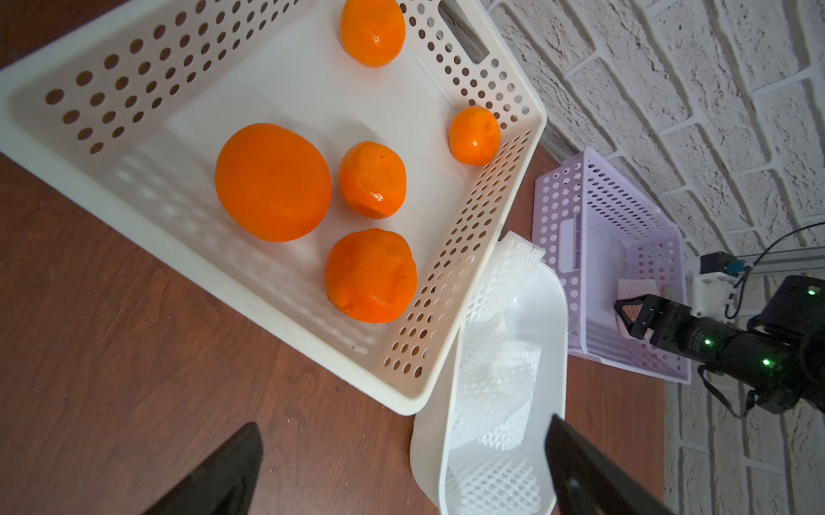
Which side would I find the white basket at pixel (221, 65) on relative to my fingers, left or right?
Left

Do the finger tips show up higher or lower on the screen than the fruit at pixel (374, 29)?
Lower

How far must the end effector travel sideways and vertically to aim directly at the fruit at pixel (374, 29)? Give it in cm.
2.9 centimeters to the left / 14.9 centimeters up

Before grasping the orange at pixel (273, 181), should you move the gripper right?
No

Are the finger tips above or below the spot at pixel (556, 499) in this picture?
Above

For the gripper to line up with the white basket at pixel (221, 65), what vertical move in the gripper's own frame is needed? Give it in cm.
11.7 centimeters up

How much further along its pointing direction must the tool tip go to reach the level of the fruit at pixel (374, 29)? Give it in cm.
26.5 centimeters

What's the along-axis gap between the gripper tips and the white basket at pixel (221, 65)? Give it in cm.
20.2 centimeters

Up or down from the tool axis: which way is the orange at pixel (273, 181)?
Up

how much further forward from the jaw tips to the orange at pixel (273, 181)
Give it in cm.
13.0 centimeters

